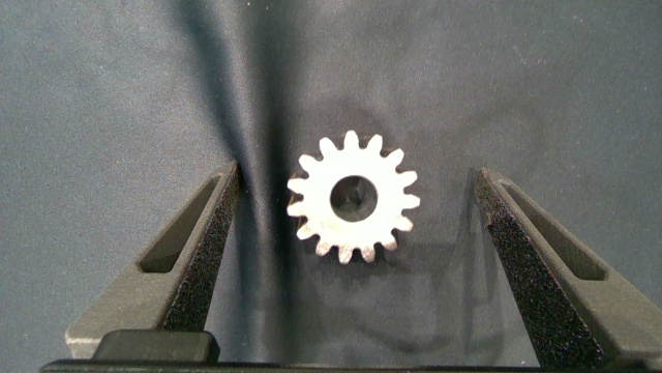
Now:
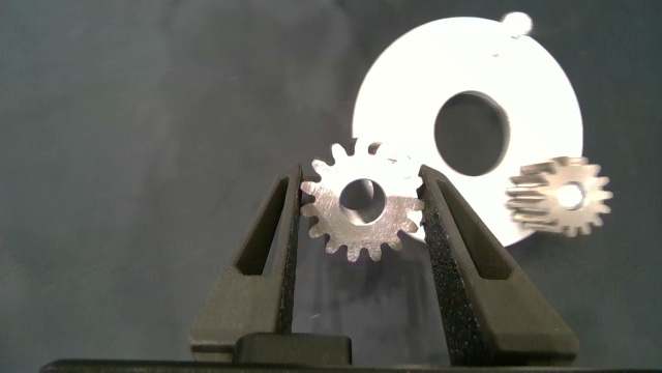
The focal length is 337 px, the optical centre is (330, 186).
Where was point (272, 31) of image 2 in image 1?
out of view
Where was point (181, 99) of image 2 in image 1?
[563, 58]
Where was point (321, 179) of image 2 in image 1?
moved
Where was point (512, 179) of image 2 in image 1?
out of view
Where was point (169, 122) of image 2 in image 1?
[536, 87]
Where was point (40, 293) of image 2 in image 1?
[302, 272]
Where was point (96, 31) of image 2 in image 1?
out of view
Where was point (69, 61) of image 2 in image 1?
out of view
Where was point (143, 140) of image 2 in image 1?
[494, 102]
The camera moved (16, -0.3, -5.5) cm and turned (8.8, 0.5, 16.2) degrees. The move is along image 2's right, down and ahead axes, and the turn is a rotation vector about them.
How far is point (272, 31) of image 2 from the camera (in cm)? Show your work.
Same point in image 1: out of view, so can't triangulate
Estimated depth ≈ 19.7 cm
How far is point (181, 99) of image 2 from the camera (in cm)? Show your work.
Same point in image 1: (563, 58)
Lens distortion: small
Without the rotation = (563, 58) rotated by (-8.8, -0.5, -16.2) degrees = (511, 60)
Parallax in x = 511 - 181 = 330 px
Pixels from centre = 511 - 330 = 181 px
Depth = (focal length * move right - pixels from centre * move ahead) / parallax = (337 * 16 - 181 * (-5.5)) / 330 = (5392 - (-995.5)) / 330 = 6387.5 / 330 = 19.4 cm
